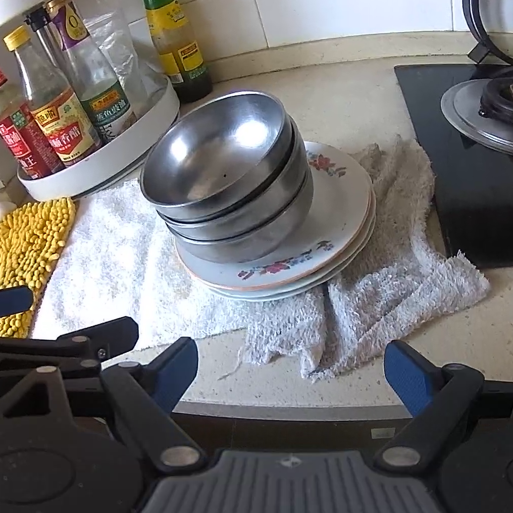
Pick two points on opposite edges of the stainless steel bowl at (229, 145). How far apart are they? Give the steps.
Actual size ≈ 11.1 cm
Opposite edges: (153, 204), (283, 106)
Size in the image = sqrt((283 - 153)^2 + (204 - 106)^2) = 163 px
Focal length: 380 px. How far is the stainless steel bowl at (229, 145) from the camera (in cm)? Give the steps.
Depth = focal length * actual size / size in the image = 380 * 11.1 / 163 = 25.9 cm
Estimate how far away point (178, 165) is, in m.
0.27
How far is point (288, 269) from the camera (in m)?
0.28
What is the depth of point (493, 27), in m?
0.50
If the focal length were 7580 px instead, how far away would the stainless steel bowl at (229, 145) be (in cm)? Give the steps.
Depth = focal length * actual size / size in the image = 7580 * 11.1 / 163 = 516.2 cm
